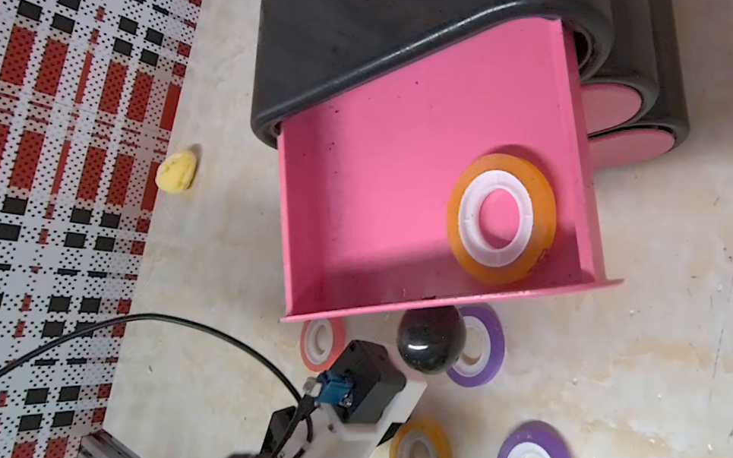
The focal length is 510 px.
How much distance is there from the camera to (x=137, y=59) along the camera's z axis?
32.50 inches

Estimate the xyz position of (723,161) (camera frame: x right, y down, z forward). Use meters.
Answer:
(0.213, -0.037, 0.263)

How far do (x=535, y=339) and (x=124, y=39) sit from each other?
2.361 ft

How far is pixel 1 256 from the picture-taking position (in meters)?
0.750

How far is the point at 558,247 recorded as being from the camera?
0.206 metres

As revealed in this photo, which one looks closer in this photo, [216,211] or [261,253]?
[261,253]

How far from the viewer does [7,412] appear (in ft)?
2.502

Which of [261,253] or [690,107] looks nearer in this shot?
[690,107]

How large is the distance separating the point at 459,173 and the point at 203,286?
49.8cm

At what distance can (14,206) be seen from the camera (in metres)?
0.756

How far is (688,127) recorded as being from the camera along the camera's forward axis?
0.256 m

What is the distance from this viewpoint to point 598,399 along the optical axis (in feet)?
0.988

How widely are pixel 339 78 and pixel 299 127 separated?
7.2 cm

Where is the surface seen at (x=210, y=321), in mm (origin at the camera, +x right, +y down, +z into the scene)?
(-165, 96, 653)

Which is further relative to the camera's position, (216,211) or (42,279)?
(42,279)

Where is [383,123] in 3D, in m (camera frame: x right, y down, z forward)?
(0.012, -0.054, 0.285)

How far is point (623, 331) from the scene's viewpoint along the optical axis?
0.295 meters

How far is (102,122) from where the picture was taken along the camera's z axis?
0.804 m

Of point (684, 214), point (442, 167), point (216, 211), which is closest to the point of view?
point (442, 167)

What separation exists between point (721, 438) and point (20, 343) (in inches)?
31.08

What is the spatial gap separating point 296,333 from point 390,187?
0.945ft

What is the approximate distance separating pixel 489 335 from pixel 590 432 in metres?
0.094

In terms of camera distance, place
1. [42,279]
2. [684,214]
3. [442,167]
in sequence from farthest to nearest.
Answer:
[42,279] → [684,214] → [442,167]
